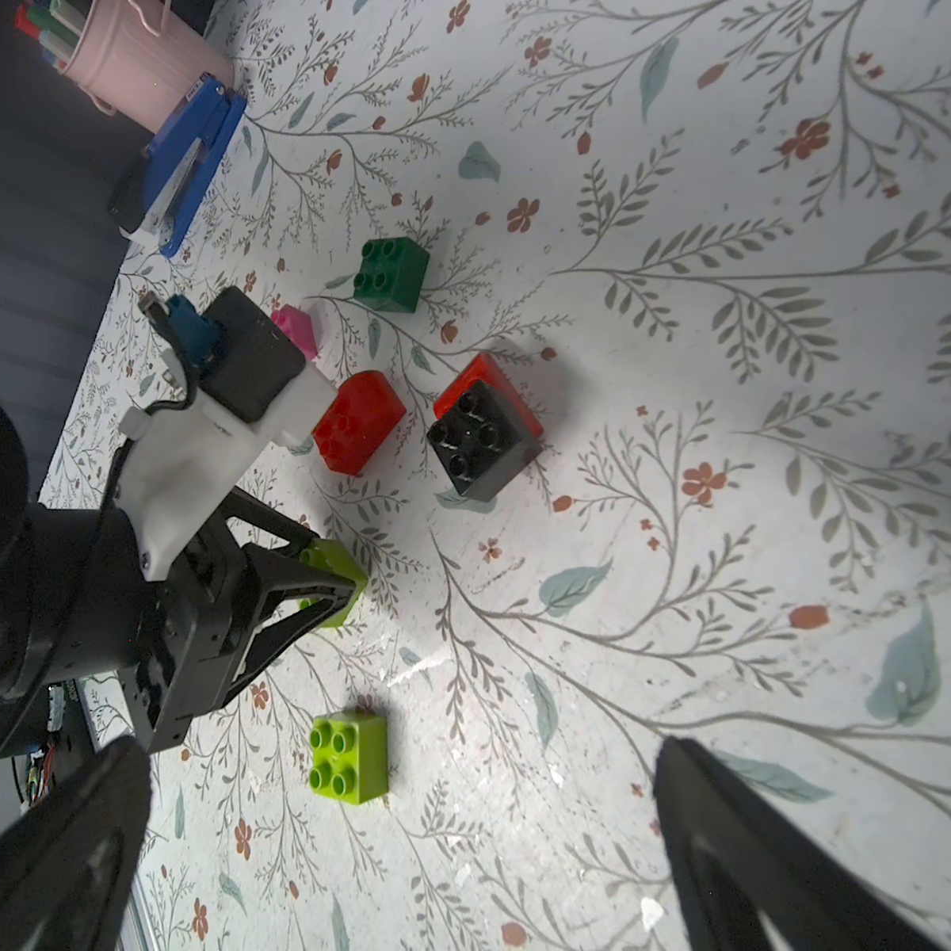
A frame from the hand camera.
What vertical offset, in the gripper frame, lies between the black brick at (480, 441) and the gripper's approach axis? Give it in cm.
Up by 0.5 cm.
How far off is the green brick at (389, 275) from whoever took this picture?
1) 13.0 cm 2) 28.0 cm 3) 60.3 cm 4) 6.1 cm
2
Need to know: does aligning with the spare brick at (349, 754) require a leftward move of the jaws?
1) Yes 2) No
1
Along the line the hand is pointing, how far ahead of the fingertips does the black brick at (480, 441) lie?
1) 7.0 cm 2) 12.3 cm
2
